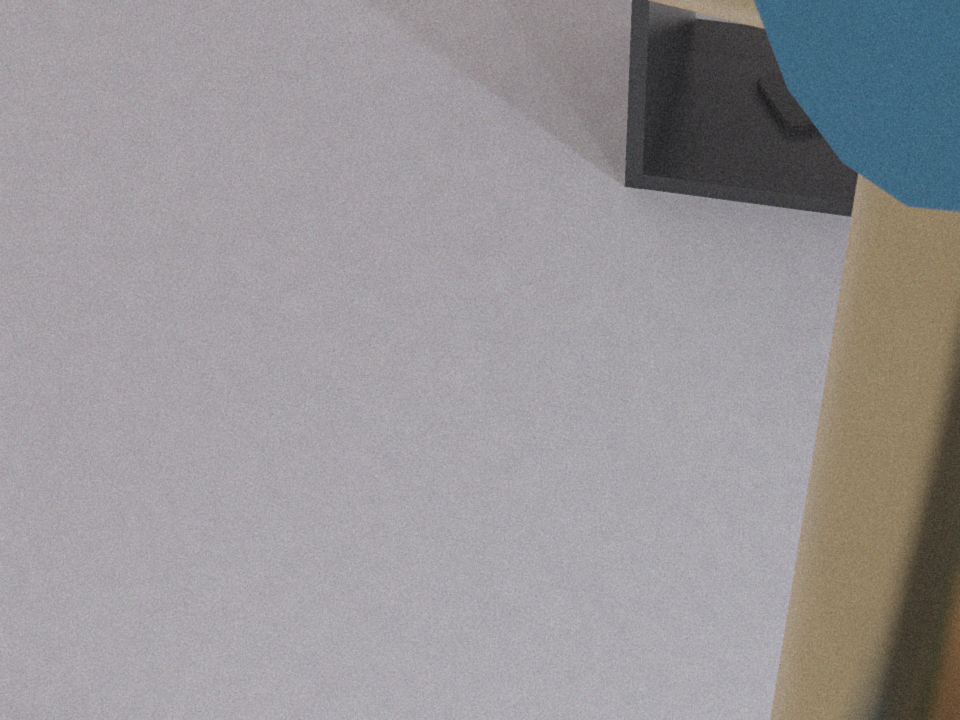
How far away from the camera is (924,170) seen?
2.593ft

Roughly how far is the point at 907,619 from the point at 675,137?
6.696 feet

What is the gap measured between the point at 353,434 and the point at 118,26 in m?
0.571

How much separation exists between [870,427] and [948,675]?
0.239 ft

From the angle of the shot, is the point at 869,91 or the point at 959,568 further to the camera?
the point at 959,568

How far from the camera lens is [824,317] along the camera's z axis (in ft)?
9.046

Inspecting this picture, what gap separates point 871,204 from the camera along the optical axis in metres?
0.839

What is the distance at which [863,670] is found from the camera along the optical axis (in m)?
0.909

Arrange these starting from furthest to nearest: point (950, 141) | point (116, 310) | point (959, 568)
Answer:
point (116, 310) > point (959, 568) > point (950, 141)

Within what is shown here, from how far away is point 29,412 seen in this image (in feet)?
8.724

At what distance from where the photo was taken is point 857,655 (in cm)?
90.7

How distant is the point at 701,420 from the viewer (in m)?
2.659

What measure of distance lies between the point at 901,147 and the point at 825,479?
12.4 cm

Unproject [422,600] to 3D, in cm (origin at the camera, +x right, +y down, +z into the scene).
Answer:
(-3.8, 15.9, 250.2)

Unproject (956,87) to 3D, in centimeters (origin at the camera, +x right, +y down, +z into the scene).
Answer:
(9.7, -5.6, 77.2)

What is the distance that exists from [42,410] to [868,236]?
1861 millimetres

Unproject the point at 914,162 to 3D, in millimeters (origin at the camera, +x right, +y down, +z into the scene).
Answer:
(91, -41, 792)

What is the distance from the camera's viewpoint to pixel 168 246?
282.1 cm

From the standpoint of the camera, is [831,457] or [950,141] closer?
[950,141]

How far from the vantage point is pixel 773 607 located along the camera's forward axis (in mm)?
2499

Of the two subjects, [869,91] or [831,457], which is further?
[831,457]

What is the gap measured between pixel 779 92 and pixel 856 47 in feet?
7.132

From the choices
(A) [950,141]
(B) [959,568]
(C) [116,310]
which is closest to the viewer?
(A) [950,141]
